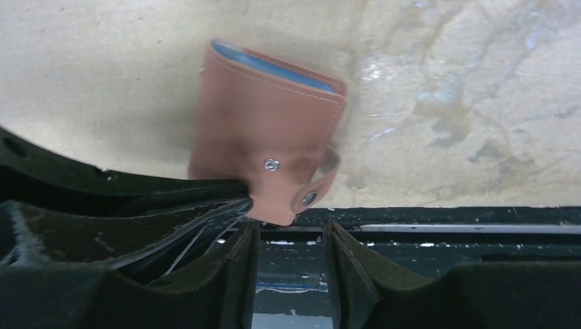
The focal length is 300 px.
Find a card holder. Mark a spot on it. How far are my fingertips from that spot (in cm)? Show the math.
Where the fingertips would meet: at (292, 221), depth ~ 14.8 cm
Card holder: at (264, 131), depth ~ 15.8 cm
Forward = object depth - fingertip depth = 15.8 - 14.8 = 1.0 cm
Right of the fingertips ~ -1.5 cm
Down from the fingertips ~ -4.6 cm
Distance = sqrt(forward**2 + right**2 + down**2) = sqrt(1.0**2 + (-1.5)**2 + (-4.6)**2) = 4.9 cm
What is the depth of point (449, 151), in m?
0.18
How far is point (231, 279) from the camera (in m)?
0.08
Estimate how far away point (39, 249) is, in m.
0.07
